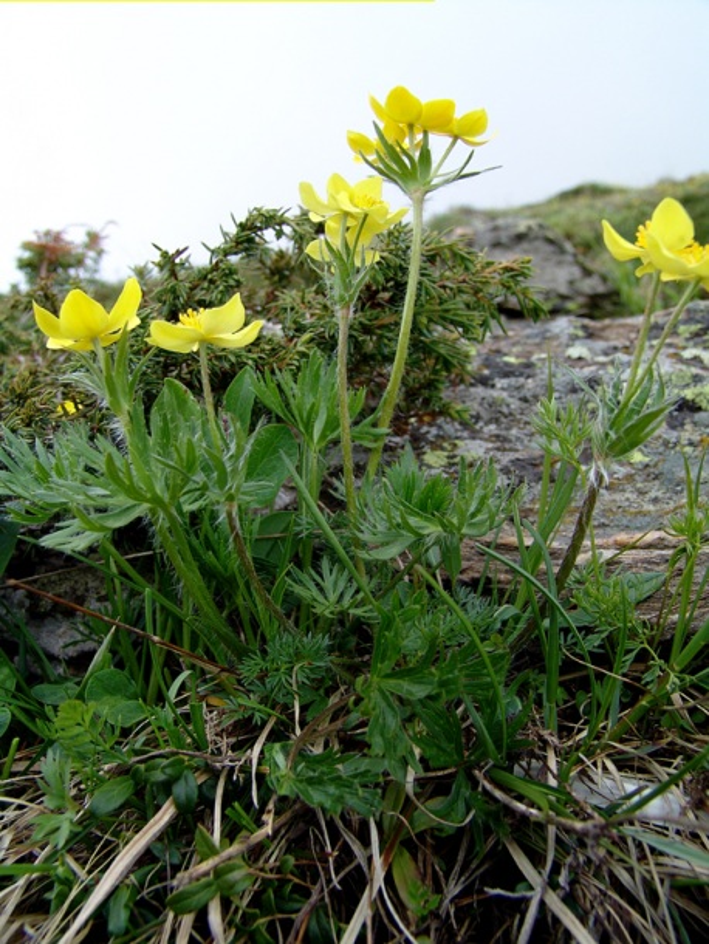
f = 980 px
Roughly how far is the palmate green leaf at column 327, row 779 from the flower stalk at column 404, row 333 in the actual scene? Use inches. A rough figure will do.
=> 6
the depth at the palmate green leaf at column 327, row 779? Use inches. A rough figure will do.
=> 11
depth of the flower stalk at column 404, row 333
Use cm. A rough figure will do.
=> 34
